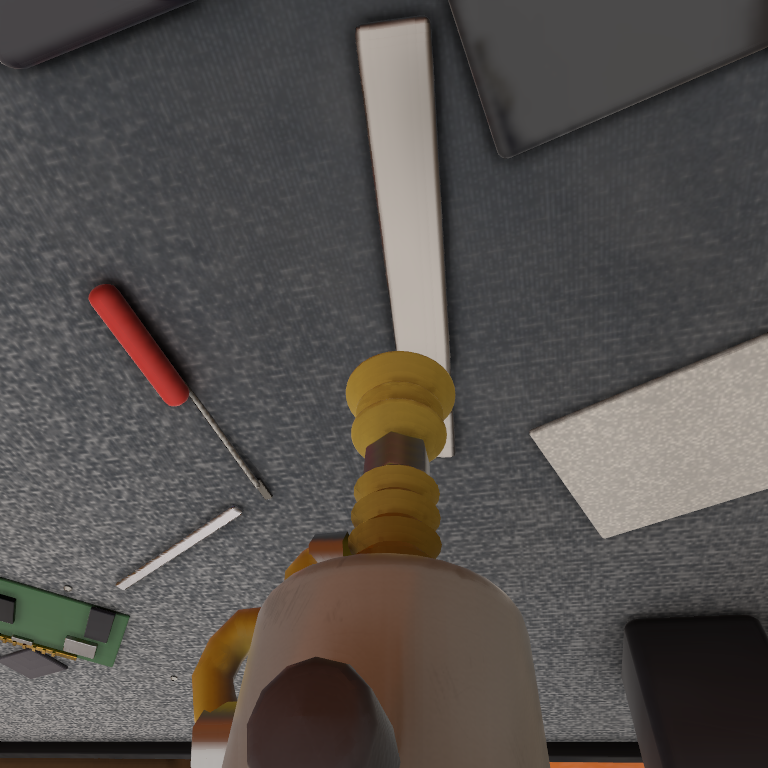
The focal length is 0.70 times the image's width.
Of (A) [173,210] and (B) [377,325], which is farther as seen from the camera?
(B) [377,325]

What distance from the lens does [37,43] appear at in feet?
0.655

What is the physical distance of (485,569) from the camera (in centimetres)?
39.7

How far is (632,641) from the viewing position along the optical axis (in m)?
0.407

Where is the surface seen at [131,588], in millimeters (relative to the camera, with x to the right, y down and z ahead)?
(-209, 169, 453)

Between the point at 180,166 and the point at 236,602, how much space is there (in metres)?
0.351

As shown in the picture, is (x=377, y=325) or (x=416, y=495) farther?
(x=377, y=325)

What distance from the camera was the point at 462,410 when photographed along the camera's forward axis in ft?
1.011

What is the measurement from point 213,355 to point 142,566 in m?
0.222

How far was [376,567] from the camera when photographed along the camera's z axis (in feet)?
0.224

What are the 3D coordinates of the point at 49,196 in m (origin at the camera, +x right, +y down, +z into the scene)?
(-0.154, -0.086, 0.251)

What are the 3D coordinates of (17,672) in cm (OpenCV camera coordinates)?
(-38.4, 30.2, 57.2)

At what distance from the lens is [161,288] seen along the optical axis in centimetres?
27.6

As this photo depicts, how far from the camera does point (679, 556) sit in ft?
1.215

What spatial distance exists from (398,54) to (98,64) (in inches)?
4.70

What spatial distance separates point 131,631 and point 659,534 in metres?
0.452

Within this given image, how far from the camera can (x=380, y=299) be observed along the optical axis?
0.270 metres

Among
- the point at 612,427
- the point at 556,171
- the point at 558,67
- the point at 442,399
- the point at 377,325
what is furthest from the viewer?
the point at 612,427

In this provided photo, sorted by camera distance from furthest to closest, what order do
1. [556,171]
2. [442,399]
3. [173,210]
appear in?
[173,210] → [556,171] → [442,399]

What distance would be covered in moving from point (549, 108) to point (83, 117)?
0.190 m

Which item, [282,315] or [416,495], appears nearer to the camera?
[416,495]

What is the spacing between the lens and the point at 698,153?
0.218 meters

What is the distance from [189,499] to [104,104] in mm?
247
